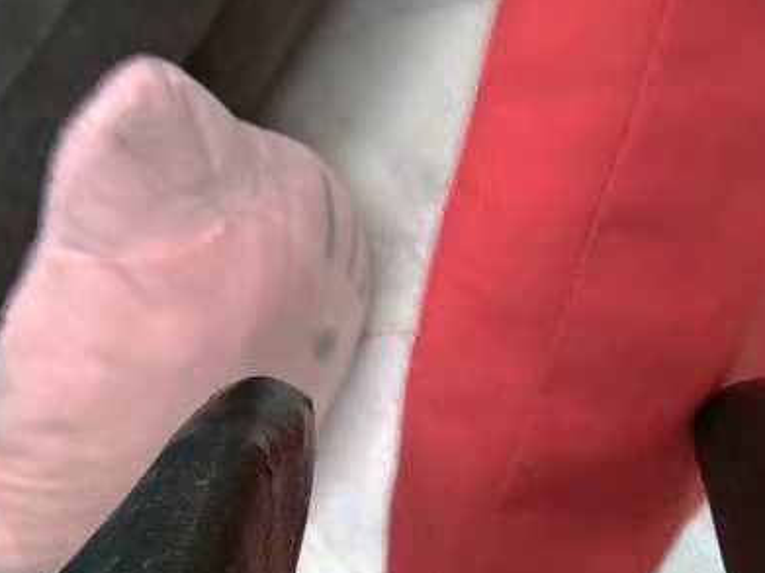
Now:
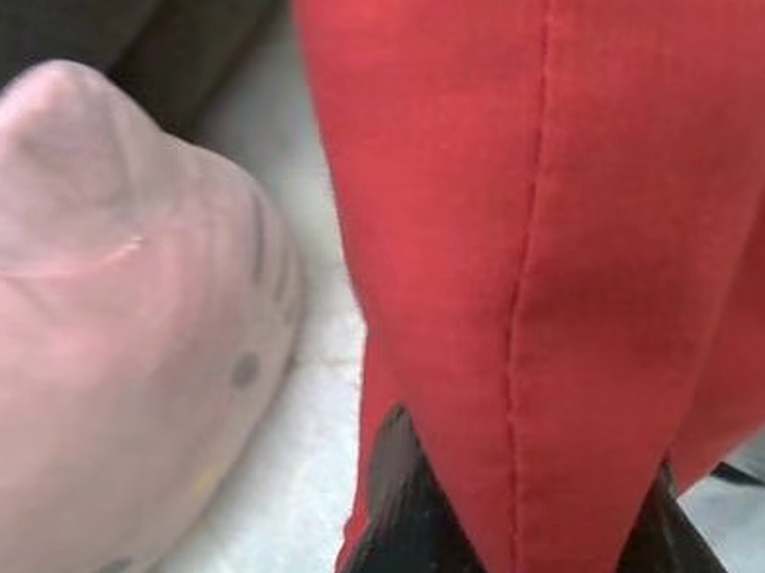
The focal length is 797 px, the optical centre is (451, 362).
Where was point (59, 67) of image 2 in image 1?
[143, 64]
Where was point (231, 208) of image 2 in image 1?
[304, 188]
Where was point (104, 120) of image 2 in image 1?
[186, 111]
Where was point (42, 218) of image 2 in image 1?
[136, 207]
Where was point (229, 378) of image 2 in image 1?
[309, 351]
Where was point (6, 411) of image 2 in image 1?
[113, 389]
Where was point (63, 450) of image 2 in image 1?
[165, 424]
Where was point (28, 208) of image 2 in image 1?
[123, 198]
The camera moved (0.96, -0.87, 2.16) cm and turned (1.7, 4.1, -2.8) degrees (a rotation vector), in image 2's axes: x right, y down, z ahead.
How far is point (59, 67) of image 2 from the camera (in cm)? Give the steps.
Same point in image 1: (143, 64)
Lens distortion: small
Without the rotation = (143, 64) rotated by (-1.7, -4.1, 2.8) degrees = (94, 66)
Parallax in x = 94 - 59 = 35 px
Pixels from centre = 94 - 451 = -357 px
Depth = (focal length * move right - pixels from centre * move ahead) / parallax = (797 * 0.96 - (-357) * 2.16) / 35 = (765.12 - (-771.12)) / 35 = 1536.24 / 35 = 43.9 cm
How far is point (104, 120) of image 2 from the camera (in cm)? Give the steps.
Same point in image 1: (186, 111)
Lens distortion: small
Without the rotation = (186, 111) rotated by (-1.7, -4.1, 2.8) degrees = (136, 116)
Parallax in x = 136 - 104 = 32 px
Pixels from centre = 136 - 451 = -315 px
Depth = (focal length * move right - pixels from centre * move ahead) / parallax = (797 * 0.96 - (-315) * 2.16) / 32 = (765.12 - (-680.4)) / 32 = 1445.52 / 32 = 45.2 cm
